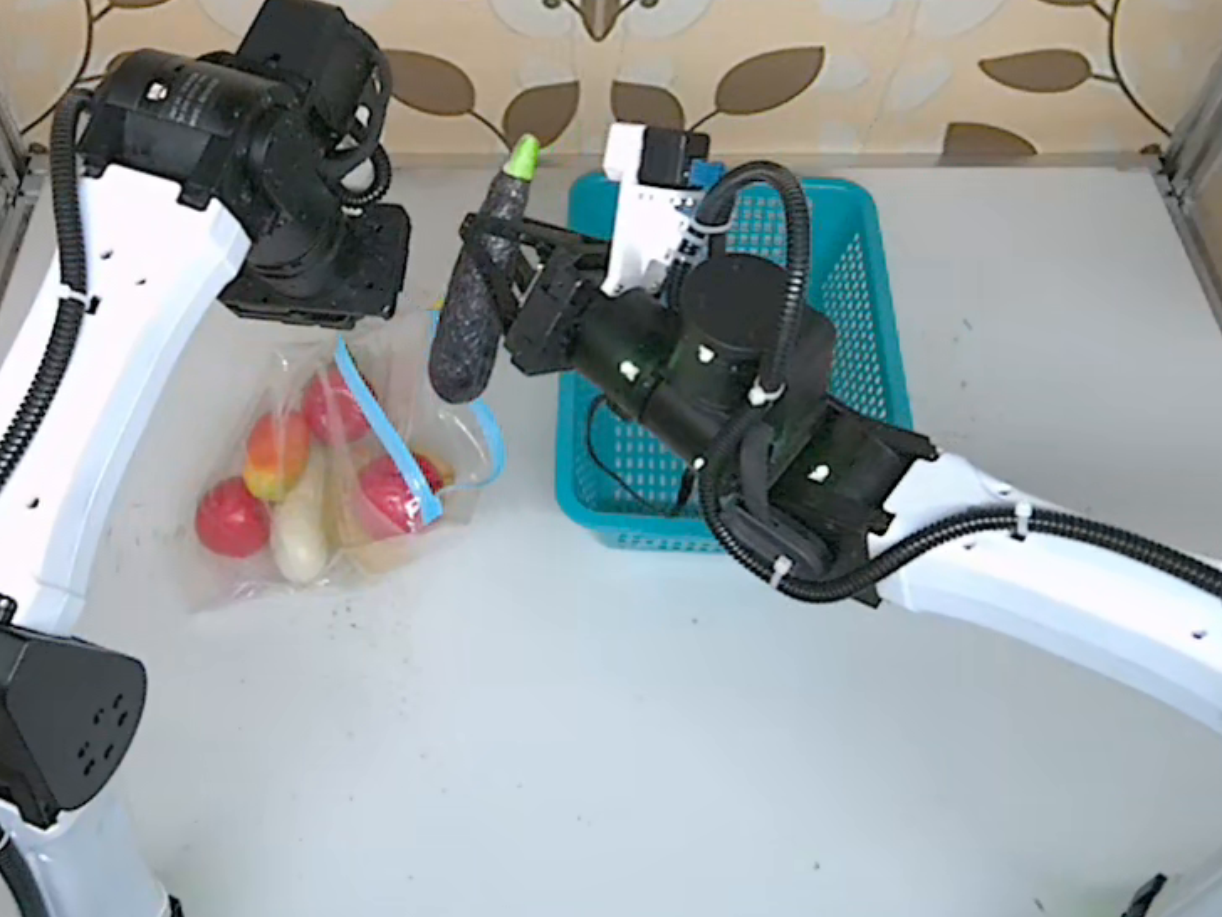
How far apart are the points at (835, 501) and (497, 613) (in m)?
0.417
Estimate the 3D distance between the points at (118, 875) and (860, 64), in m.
0.918
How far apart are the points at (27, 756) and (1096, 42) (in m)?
1.079
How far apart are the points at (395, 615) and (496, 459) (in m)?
0.174
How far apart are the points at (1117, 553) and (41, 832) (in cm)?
45.2
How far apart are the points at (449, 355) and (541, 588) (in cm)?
29.6
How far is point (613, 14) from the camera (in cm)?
112.6
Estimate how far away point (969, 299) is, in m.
1.139
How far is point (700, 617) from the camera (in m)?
0.925
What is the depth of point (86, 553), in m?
0.454
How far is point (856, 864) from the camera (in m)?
0.819
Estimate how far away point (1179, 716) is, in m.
0.490
